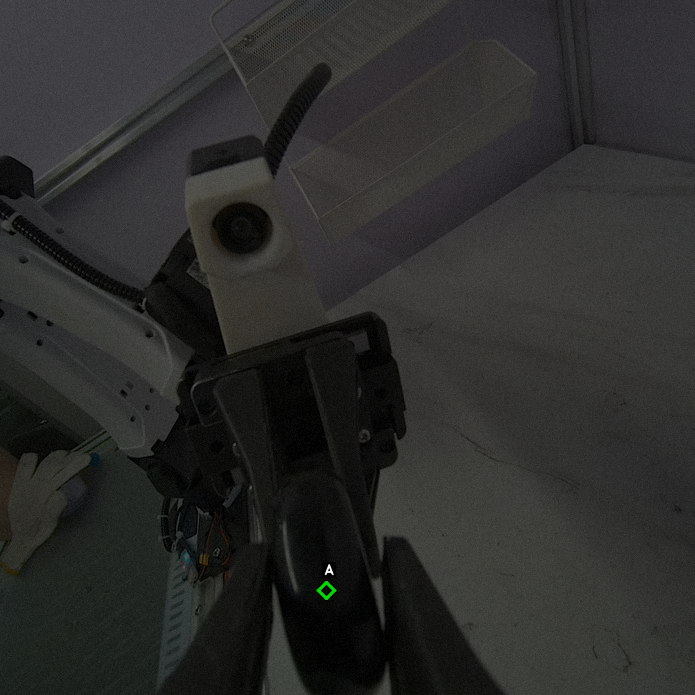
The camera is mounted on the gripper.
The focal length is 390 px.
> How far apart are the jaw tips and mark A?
About 0.8 inches.
